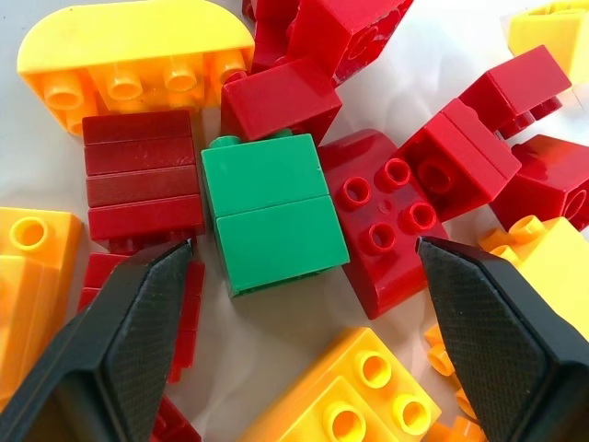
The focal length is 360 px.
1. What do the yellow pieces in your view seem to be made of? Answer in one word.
Plastic
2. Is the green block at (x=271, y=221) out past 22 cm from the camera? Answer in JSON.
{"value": false}
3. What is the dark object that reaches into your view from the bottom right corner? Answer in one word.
Gripper
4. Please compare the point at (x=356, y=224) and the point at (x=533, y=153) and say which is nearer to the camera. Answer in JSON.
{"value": "point at (x=356, y=224)"}
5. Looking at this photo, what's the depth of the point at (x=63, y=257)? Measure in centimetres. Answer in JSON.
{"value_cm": 9.5}
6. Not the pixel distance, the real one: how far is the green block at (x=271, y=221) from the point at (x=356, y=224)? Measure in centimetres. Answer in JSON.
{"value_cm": 2.9}
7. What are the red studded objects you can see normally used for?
Building things in play
